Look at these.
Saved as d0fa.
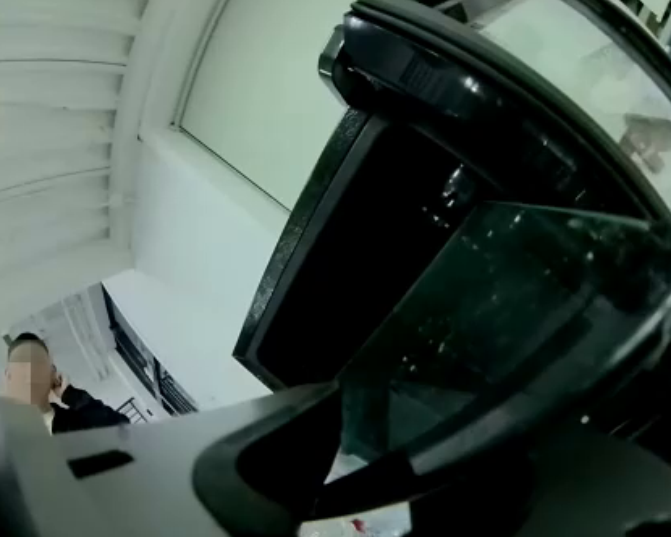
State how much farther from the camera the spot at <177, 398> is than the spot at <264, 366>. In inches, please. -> 129.6 inches
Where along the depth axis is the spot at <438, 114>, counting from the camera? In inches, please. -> 4.9 inches
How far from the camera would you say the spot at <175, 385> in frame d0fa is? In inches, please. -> 133.2 inches
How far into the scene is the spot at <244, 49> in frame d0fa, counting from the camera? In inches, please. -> 38.7 inches
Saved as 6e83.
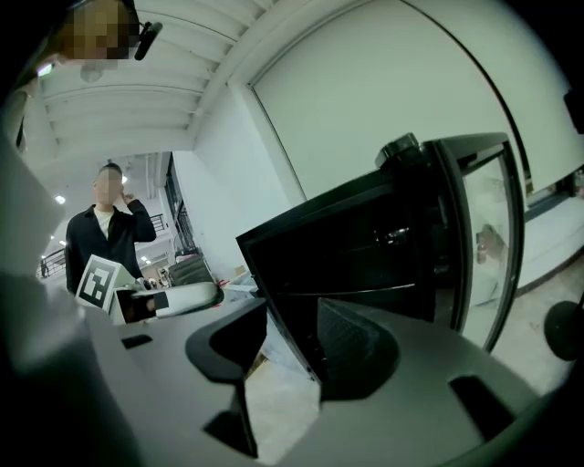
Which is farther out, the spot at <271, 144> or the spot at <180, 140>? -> the spot at <180, 140>
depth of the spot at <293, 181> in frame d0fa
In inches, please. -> 44.6 inches
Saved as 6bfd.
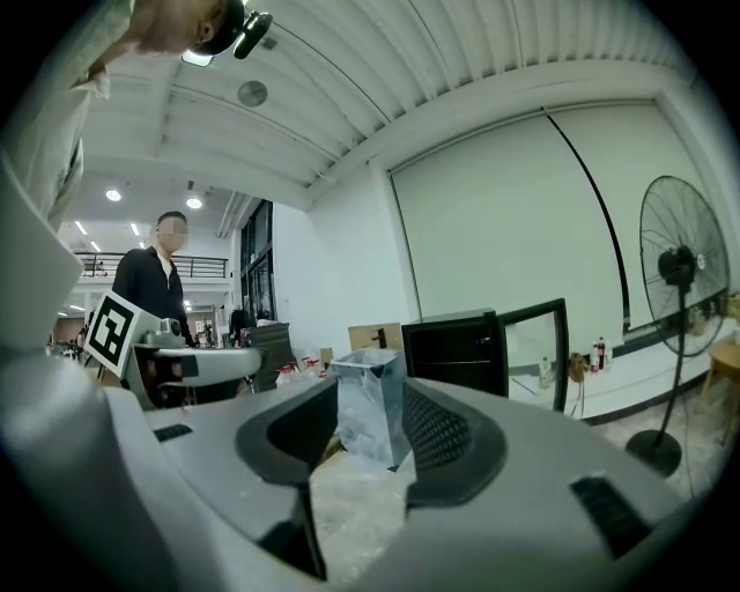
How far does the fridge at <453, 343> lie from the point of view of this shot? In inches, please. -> 25.5 inches
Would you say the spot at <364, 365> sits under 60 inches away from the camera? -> yes
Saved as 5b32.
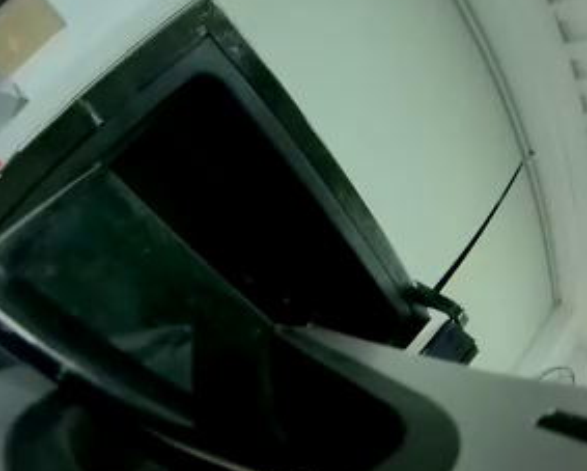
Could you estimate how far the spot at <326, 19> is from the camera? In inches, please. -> 40.3 inches
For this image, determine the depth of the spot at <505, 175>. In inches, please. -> 68.5 inches
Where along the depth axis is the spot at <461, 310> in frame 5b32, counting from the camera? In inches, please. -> 12.3 inches
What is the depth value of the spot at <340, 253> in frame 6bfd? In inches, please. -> 73.5 inches
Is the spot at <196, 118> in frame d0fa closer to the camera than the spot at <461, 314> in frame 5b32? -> no
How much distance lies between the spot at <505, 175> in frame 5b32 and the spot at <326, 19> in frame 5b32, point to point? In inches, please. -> 55.5 inches
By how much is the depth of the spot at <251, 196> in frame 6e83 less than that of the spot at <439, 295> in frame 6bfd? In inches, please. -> 9.4 inches
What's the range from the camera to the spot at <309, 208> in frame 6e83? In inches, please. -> 8.1 inches
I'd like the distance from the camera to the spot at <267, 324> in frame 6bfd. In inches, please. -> 71.2 inches
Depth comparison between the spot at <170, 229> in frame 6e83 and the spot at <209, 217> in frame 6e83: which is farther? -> the spot at <170, 229> in frame 6e83
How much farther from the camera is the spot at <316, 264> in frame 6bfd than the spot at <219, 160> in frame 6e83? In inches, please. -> 30.6 inches
